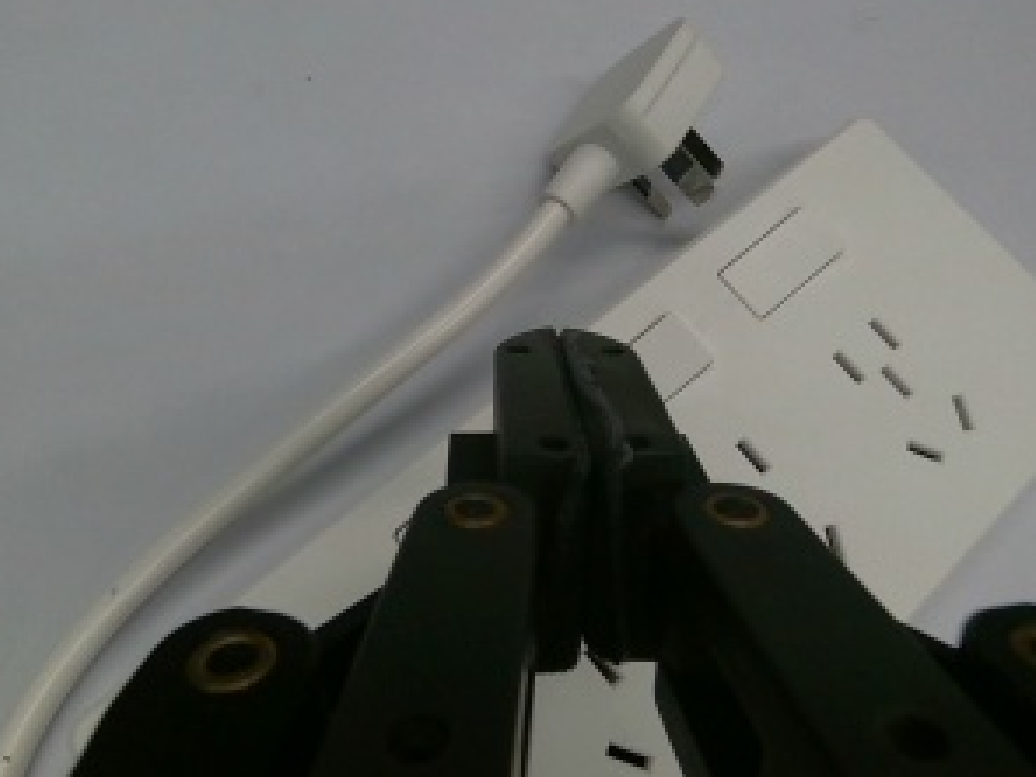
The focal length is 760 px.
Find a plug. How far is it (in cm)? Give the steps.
Location: (638, 110)
Edges: (627, 182), (692, 31)
Apparent size = √((692 - 627)² + (182 - 31)²) = 164 px
Actual size ≈ 3.7 cm
Depth = focal length · actual size / apparent size = 760 · 3.7 / 164 = 17.1 cm
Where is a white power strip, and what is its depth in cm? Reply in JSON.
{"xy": [880, 379], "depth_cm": 16.3}
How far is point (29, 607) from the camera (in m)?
0.151
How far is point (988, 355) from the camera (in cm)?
16.9
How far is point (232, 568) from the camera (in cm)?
16.0
